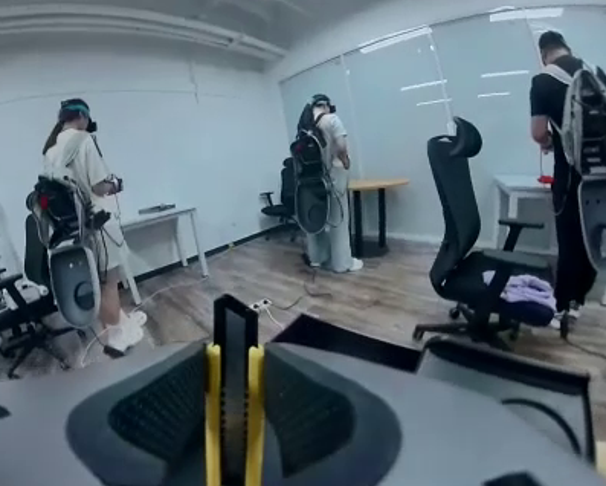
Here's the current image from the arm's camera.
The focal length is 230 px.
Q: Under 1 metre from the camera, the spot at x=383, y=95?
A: no
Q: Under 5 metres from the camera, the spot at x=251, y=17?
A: yes
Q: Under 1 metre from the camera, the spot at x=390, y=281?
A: no
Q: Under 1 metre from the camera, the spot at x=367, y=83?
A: no
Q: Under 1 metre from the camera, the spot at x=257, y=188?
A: no
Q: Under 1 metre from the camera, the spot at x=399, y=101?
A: no
